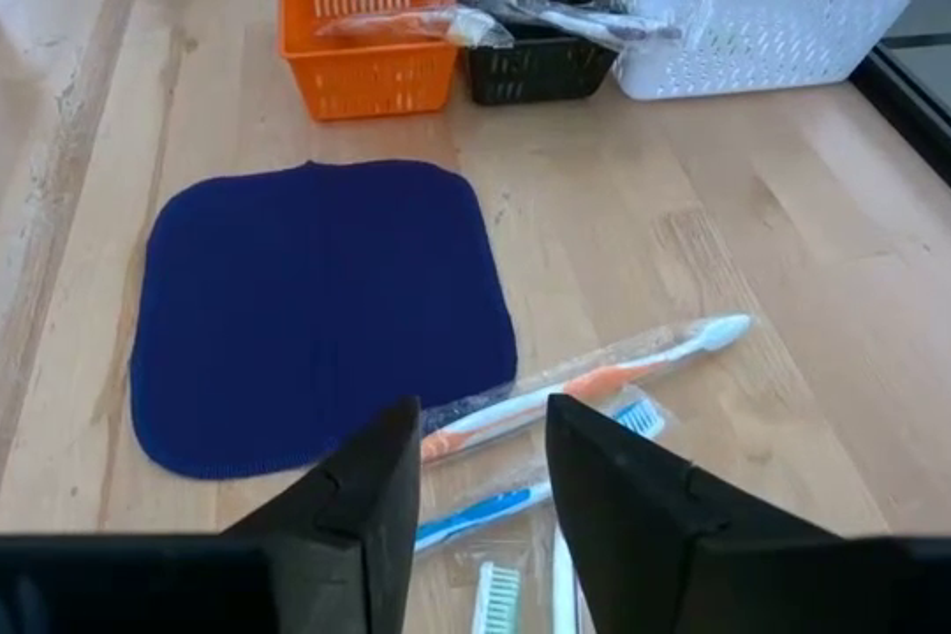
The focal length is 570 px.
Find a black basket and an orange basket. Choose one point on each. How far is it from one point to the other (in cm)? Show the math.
Black basket: pixel (553, 69), depth ≈ 36.6 cm
Orange basket: pixel (381, 78), depth ≈ 35.4 cm
Difference across the image ≈ 11.1 cm
Depth difference = 36.6 − 35.4 = 1.2 cm
Distance = √(difference across the image² + depth difference²) = √(11.1² + 1.2²) = 11.2 cm
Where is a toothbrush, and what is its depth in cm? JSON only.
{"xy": [710, 335], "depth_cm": 28.0}
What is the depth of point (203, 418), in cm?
26.1
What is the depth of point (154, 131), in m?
0.377
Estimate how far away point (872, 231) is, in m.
0.329
